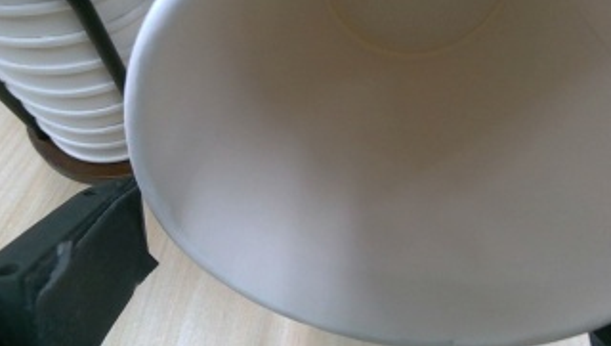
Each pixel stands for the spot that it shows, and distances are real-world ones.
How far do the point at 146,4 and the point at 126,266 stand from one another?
0.386 feet

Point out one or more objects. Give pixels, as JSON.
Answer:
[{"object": "black wire holder", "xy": [92, 20]}]

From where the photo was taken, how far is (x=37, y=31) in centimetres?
13.9

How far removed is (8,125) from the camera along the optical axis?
235mm

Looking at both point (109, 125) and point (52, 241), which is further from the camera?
point (109, 125)

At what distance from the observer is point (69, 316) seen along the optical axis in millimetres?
64

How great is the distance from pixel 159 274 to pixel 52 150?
8.9cm

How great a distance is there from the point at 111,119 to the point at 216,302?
0.098 meters

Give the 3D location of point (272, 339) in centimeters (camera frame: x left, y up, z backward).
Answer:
(1.5, -7.6, -19.0)

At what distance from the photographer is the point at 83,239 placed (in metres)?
0.066

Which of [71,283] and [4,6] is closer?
[71,283]

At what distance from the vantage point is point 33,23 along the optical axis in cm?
13.7

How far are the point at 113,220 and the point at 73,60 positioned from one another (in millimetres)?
109

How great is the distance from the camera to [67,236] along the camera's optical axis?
6.5 centimetres

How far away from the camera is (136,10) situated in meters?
0.155

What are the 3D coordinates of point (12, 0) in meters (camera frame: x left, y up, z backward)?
(0.093, 0.055, -0.128)

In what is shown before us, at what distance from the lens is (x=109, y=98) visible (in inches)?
6.91

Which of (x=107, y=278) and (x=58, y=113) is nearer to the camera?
(x=107, y=278)
